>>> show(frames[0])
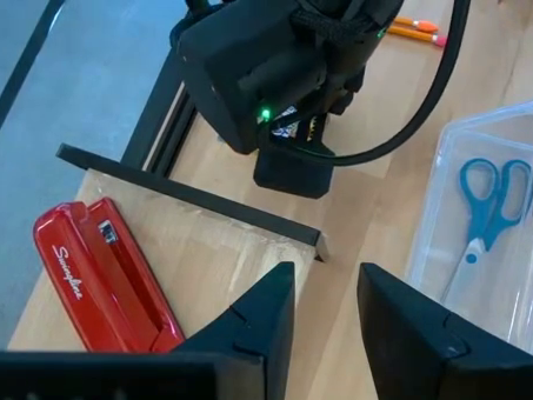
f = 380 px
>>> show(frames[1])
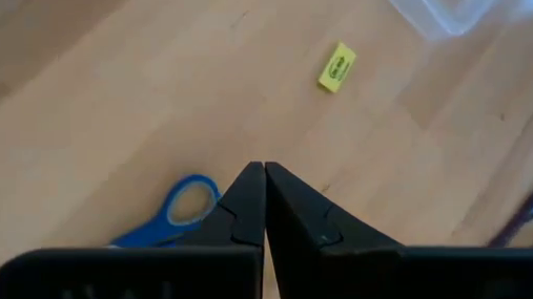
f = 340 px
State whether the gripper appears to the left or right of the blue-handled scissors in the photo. Right.
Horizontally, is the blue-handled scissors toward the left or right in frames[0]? Right.
